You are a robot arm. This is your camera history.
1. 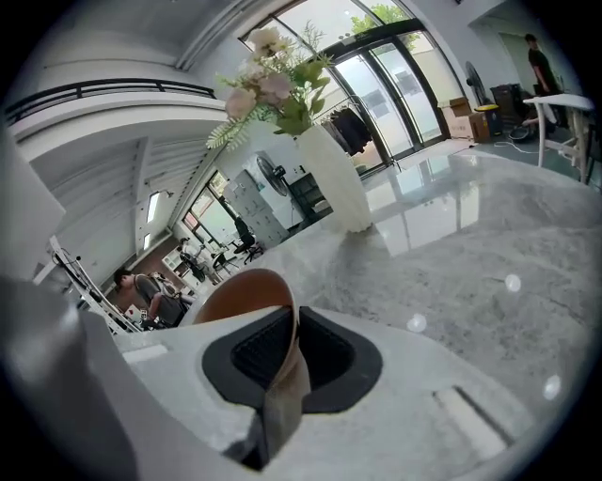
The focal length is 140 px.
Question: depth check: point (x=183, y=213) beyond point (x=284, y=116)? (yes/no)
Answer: Yes

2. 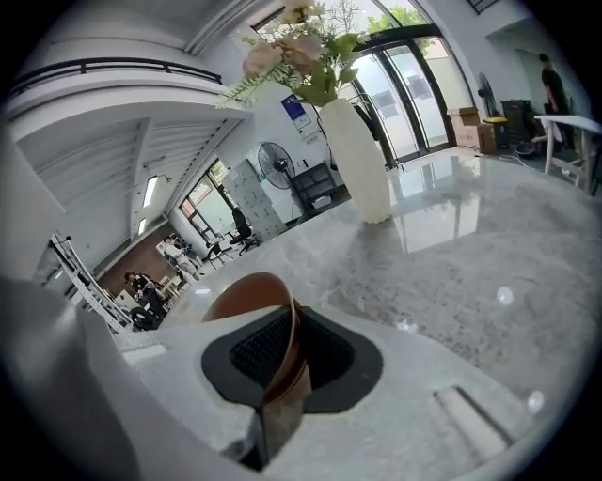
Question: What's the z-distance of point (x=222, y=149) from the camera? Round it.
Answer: 9 feet

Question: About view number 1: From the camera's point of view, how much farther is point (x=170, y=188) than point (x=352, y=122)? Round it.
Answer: 3 feet

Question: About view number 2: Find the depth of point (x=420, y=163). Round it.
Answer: 6 feet

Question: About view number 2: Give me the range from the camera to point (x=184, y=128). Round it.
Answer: 6 feet

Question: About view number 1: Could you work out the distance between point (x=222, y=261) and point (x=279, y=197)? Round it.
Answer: 8 feet

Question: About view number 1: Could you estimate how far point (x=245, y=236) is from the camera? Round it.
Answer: 12 feet

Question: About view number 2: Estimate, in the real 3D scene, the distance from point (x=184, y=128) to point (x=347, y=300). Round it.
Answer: 11 feet

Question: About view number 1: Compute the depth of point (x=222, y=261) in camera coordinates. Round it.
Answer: 12 feet

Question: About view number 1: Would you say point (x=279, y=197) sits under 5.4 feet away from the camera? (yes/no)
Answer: No

